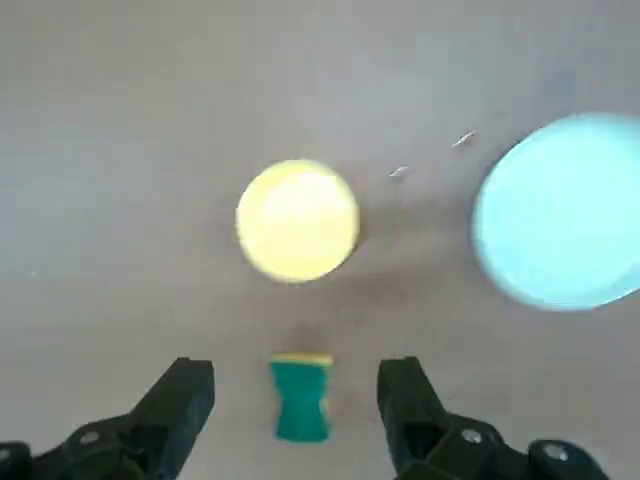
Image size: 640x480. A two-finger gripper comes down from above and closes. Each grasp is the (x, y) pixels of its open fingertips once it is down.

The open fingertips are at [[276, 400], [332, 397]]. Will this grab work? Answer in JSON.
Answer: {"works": true}

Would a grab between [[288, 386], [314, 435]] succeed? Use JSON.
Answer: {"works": false, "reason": "too_narrow"}

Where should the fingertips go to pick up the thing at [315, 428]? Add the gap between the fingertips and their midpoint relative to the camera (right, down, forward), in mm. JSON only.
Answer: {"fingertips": [[275, 396], [334, 400]], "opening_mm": 74, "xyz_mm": [-23, 189, 472]}

